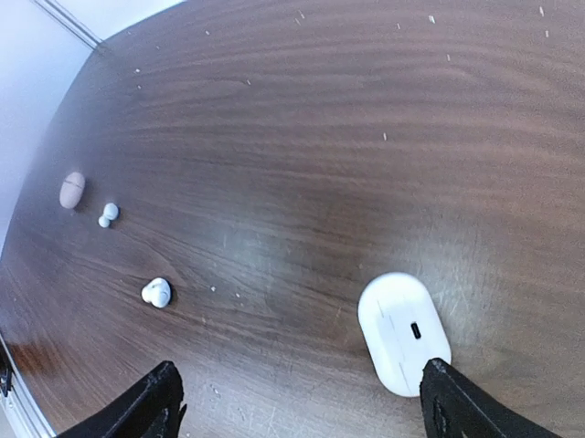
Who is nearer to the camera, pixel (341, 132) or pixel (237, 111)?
Pixel (341, 132)
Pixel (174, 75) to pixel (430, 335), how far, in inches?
Approx. 15.1 inches
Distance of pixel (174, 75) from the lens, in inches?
Approx. 13.5 inches
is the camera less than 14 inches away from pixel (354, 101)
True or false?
True
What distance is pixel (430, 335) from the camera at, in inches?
Approx. 5.3 inches
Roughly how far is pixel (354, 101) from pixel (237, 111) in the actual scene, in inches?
Approx. 4.2 inches
